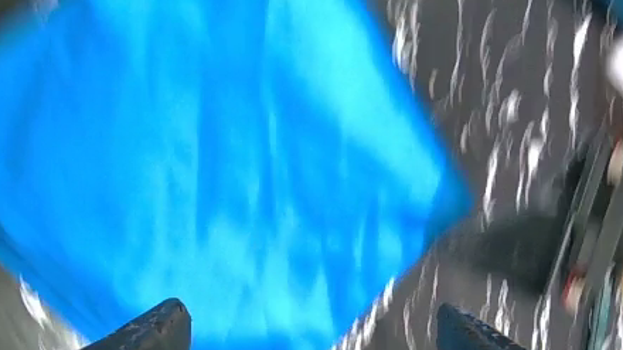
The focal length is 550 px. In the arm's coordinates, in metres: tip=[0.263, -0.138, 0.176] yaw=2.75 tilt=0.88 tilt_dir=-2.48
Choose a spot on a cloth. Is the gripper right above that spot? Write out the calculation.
Cloth: at (206, 135)
Where the gripper would land: (156, 242)
Gap right in the image ≈ 0.028 m
Gap up in the image ≈ 0.056 m
Image right, in the arm's axes = (cos(yaw), sin(yaw)) = (cos(2.75), sin(2.75)) = (-0.924, 0.382)
Image up, in the arm's axes = (-sin(yaw), cos(yaw)) = (-0.382, -0.924)
Move = gap right × image right + gap up × image up = 0.028 × (-0.924, 0.382) + 0.056 × (-0.382, -0.924) = (-0.047, -0.041) m
Target = tip + move = (0.263, -0.138) + (-0.047, -0.041) = (0.216, -0.179) m
Length of the move = √((-0.047)² + (-0.041)²) = 0.062 m
Lined up (within 0.02 m)? 0.062 ≥ 0.02, so no
